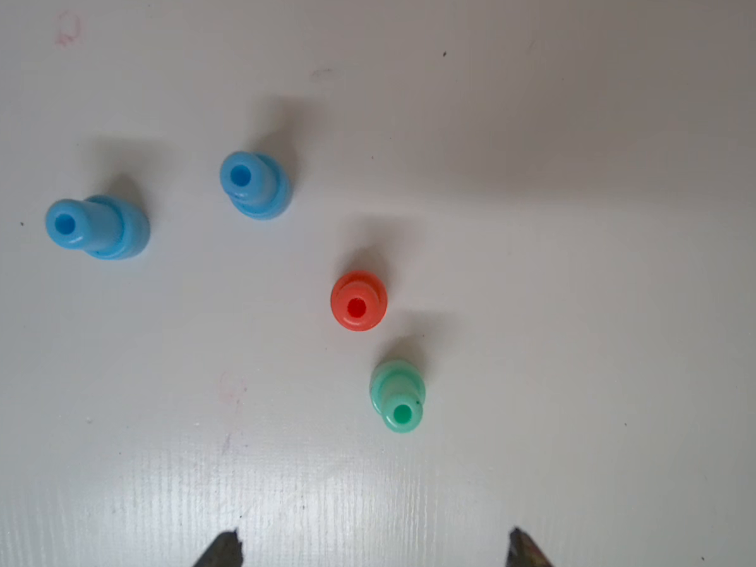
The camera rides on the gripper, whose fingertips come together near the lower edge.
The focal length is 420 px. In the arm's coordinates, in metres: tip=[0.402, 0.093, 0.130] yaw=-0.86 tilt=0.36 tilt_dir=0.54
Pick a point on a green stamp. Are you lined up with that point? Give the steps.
Green stamp: at (397, 400)
Where the gripper would land: (361, 401)
Error right in the picture ≈ 0.014 m
Error up in the picture ≈ 0.012 m
Picture right, in the arm's axes = (cos(yaw), sin(yaw)) = (cos(-0.86), sin(-0.86)) = (0.652, -0.758)
Picture up, in the arm's axes = (-sin(yaw), cos(yaw)) = (0.758, 0.652)
Move = error right · picture right + error up · picture up = 0.014 · (0.652, -0.758) + 0.012 · (0.758, 0.652) = (0.018, -0.003) m
New position = tip + move = (0.402, 0.093) + (0.018, -0.003) = (0.420, 0.090) m
Length of the move = √(0.018² + (-0.003)²) = 0.018 m
Lined up (within 0.02 m)? 0.018 < 0.02, so yes
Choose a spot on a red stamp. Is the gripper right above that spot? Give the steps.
Red stamp: at (359, 303)
Where the gripper would land: (361, 401)
Error right in the picture ≈ -0.002 m
Error up in the picture ≈ 0.049 m
Picture right, in the arm's axes = (cos(yaw), sin(yaw)) = (cos(-0.86), sin(-0.86)) = (0.652, -0.758)
Picture up, in the arm's axes = (-sin(yaw), cos(yaw)) = (0.758, 0.652)
Move = error right · picture right + error up · picture up = -0.002 · (0.652, -0.758) + 0.049 · (0.758, 0.652) = (0.036, 0.033) m
New position = tip + move = (0.402, 0.093) + (0.036, 0.033) = (0.438, 0.126) m
Length of the move = √(0.036² + 0.033²) = 0.049 m
Lined up (within 0.02 m)? 0.049 ≥ 0.02, so no
